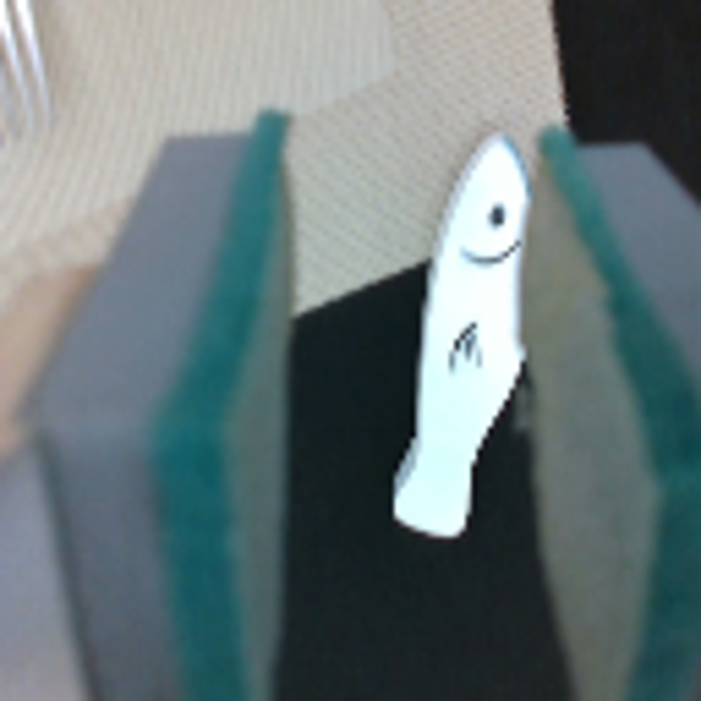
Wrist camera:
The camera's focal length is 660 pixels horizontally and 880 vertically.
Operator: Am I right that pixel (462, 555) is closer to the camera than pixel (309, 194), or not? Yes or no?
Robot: No.
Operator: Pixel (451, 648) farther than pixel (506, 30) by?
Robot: 80 millimeters.
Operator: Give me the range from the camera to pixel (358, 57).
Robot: 183 millimeters.
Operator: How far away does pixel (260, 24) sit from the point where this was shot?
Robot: 180 millimeters.
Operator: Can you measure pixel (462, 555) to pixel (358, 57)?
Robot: 138 millimeters.
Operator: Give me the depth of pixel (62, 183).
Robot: 194 millimeters.
